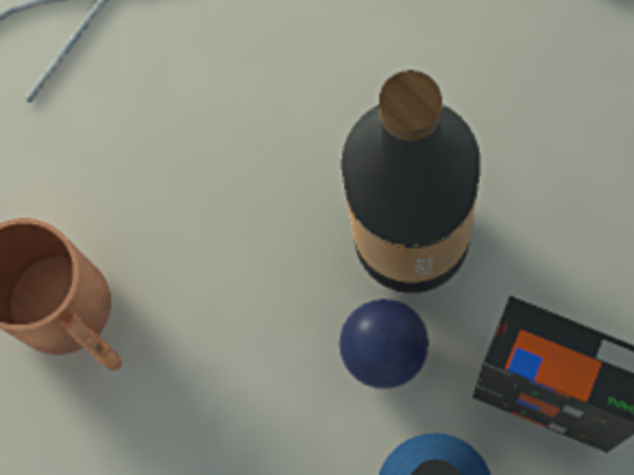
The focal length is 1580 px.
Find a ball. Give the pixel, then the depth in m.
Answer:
(384, 343), 0.966 m

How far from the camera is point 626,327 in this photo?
101.5cm

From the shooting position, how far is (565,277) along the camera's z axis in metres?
1.02

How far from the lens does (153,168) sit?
105.7 cm

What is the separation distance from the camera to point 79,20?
42.62 inches

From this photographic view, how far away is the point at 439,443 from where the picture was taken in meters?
0.89
